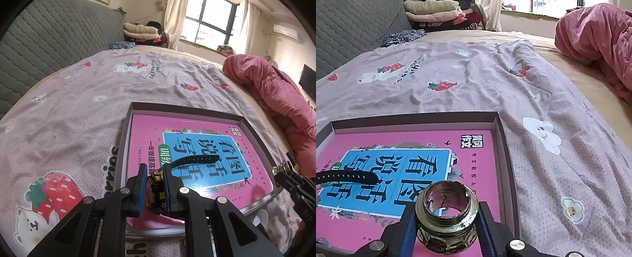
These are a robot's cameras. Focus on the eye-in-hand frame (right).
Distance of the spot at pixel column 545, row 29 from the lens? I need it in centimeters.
247.1 cm
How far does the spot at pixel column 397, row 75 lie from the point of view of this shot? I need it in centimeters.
56.0 cm
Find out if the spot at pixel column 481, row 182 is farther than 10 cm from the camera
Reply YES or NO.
YES
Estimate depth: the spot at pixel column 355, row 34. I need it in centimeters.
93.8 cm
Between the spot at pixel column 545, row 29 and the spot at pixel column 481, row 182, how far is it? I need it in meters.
2.899 m
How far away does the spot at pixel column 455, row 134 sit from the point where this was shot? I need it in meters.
0.299 m
